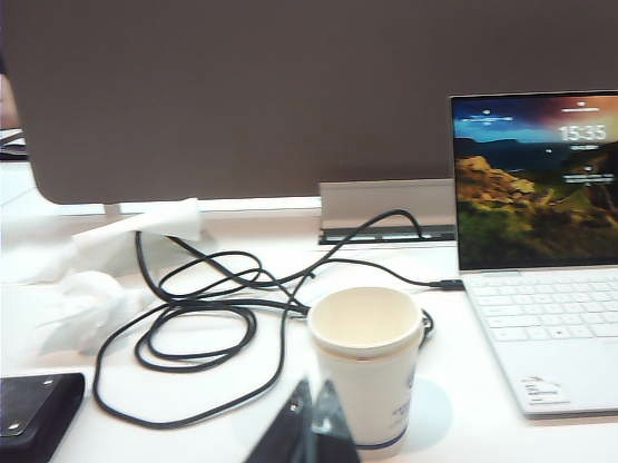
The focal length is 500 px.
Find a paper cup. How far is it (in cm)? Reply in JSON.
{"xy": [364, 328], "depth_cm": 35.5}
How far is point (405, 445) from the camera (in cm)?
34.3
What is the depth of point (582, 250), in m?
0.561
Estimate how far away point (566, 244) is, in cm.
56.1
